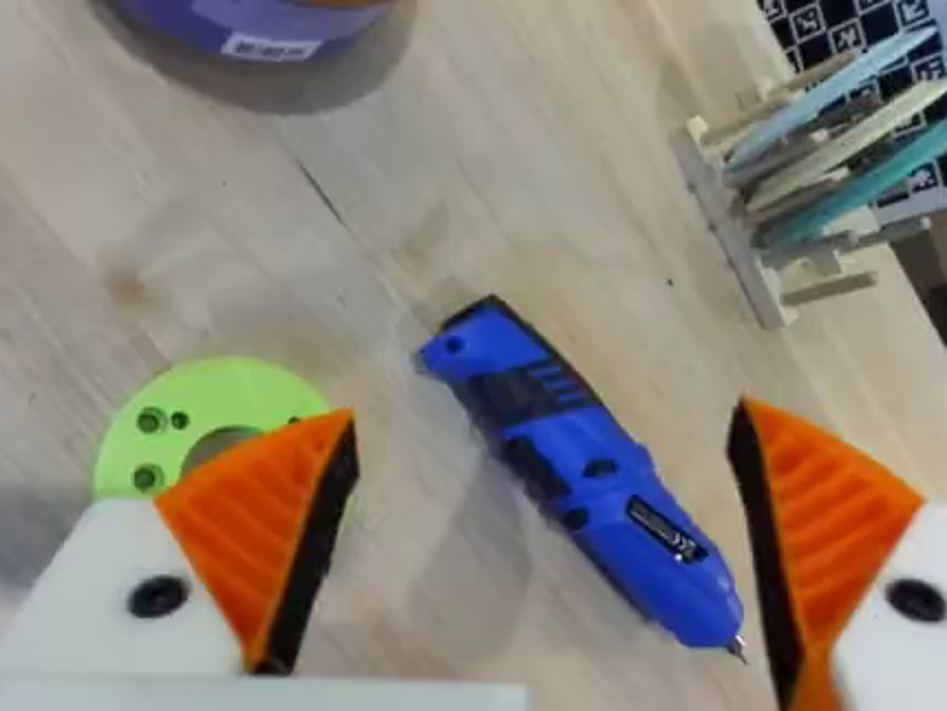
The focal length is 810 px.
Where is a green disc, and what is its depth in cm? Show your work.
Position in the image: (219, 398)
Edges: (96, 463), (285, 371)
Apparent size = √((285 − 96)² + (463 − 371)²) = 210 px
Physical size ≈ 6.9 cm
Depth = focal length × physical size / apparent size = 810 × 6.9 / 210 = 26.6 cm
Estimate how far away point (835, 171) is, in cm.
39.2
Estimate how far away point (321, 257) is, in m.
0.331
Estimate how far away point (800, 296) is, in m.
0.450
